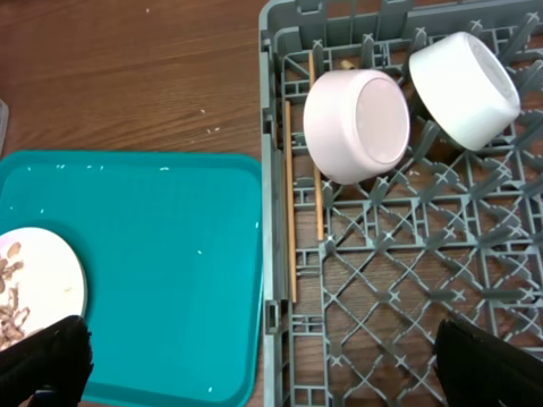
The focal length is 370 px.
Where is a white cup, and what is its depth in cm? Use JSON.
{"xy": [355, 108], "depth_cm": 32.7}
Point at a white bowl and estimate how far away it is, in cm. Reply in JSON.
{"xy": [48, 281], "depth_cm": 47.1}
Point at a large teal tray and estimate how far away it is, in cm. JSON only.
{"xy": [154, 213], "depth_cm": 47.7}
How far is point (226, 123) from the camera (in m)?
0.496
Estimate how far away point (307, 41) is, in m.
0.460
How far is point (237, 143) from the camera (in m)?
0.484
